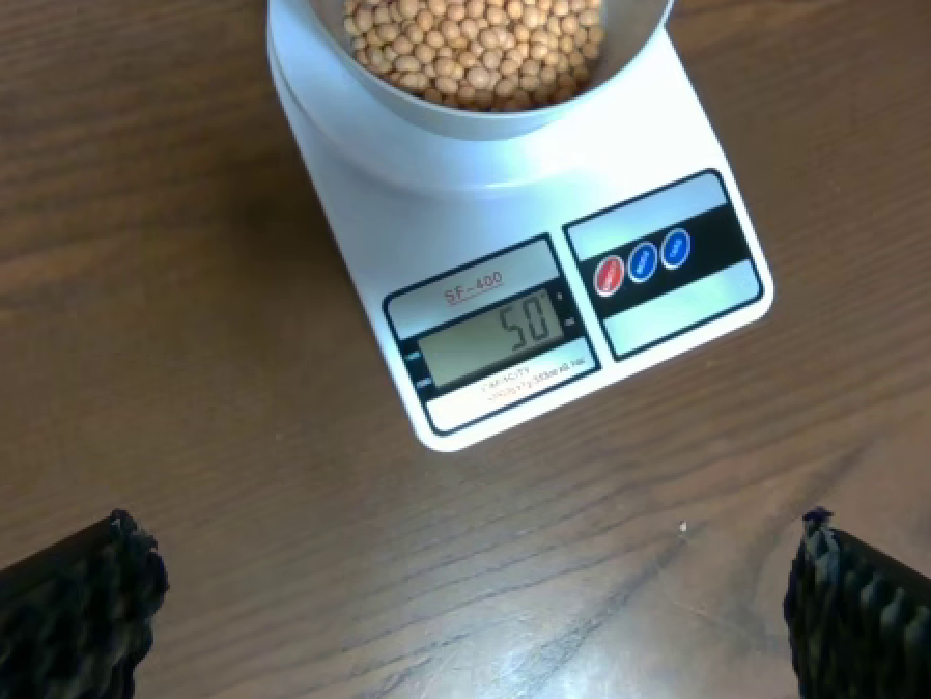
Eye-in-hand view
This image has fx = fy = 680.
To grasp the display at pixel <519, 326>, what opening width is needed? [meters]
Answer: about 0.018m
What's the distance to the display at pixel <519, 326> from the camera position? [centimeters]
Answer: about 25.1cm
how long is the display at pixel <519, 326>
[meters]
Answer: about 0.050m
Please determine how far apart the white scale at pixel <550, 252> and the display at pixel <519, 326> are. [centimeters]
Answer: about 3.0cm
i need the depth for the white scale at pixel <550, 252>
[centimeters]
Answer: about 25.3cm
